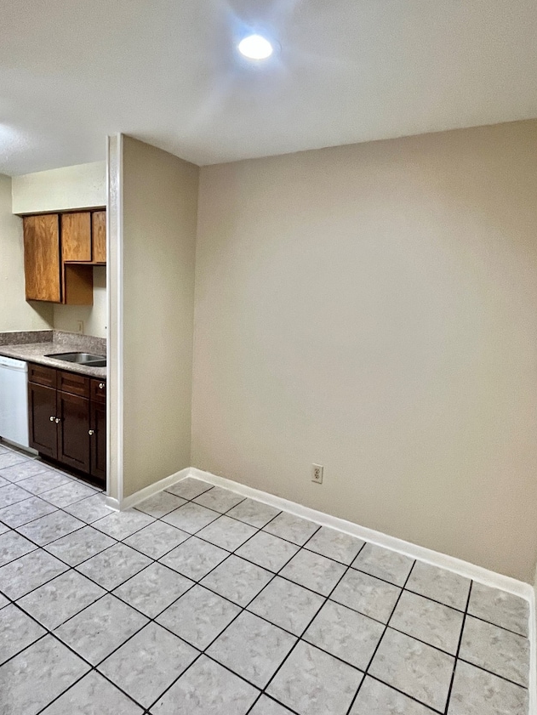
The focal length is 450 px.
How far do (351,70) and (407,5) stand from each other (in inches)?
16.5

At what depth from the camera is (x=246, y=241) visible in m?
3.07

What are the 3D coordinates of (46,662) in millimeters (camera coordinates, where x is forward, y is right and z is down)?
(1773, -884, 1215)

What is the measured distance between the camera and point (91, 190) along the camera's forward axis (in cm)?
344

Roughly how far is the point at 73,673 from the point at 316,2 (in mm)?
2508

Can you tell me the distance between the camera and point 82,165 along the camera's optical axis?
3.48m

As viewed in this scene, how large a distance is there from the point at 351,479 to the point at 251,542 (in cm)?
73

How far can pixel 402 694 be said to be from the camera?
1727mm

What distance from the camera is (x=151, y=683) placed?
1708 millimetres

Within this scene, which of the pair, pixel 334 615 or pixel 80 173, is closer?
pixel 334 615

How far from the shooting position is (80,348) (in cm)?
416

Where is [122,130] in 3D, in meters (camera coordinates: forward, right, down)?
(2.59, -0.85, -1.32)

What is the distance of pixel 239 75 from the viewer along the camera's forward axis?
6.03 ft

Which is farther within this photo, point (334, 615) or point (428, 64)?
point (334, 615)

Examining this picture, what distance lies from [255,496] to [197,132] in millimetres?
2406

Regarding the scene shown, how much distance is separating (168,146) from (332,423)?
80.5 inches

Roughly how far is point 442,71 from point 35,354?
3459 millimetres

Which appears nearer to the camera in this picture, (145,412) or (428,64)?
(428,64)

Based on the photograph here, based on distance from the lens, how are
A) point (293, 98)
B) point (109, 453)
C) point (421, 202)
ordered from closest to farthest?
point (293, 98) < point (421, 202) < point (109, 453)

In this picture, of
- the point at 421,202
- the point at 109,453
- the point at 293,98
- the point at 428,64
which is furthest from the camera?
the point at 109,453

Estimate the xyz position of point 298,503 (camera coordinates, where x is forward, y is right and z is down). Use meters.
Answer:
(3.03, 0.20, 0.99)

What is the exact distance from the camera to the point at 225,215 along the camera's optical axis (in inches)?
124

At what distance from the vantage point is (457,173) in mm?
2323
